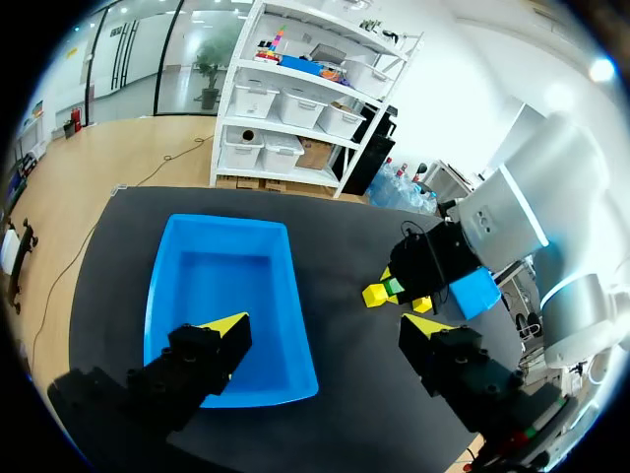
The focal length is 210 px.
**Checking: how far is the spot at pixel (x=321, y=277) from my camera right now? Use a full sentence.**
The camera is separated from the spot at pixel (x=321, y=277) by 34.9 cm.

**What's nearer the camera in this picture, the spot at pixel (x=298, y=256) or the spot at pixel (x=286, y=151)? Use a full sentence.**
Measured from the camera, the closer of the spot at pixel (x=298, y=256) and the spot at pixel (x=286, y=151) is the spot at pixel (x=298, y=256).

**What's the camera depth reading for the spot at pixel (x=182, y=229)? Tell me briefly.**
The depth of the spot at pixel (x=182, y=229) is 24.0 cm.

**Please tell me the depth of the spot at pixel (x=258, y=127) as seen from the camera. Use a full sentence.**
The range from the camera to the spot at pixel (x=258, y=127) is 116.5 cm.

**Tell me how far into the scene the spot at pixel (x=359, y=176) sits, measured from the camera. Use a full sentence.**
The range from the camera to the spot at pixel (x=359, y=176) is 187.2 cm.

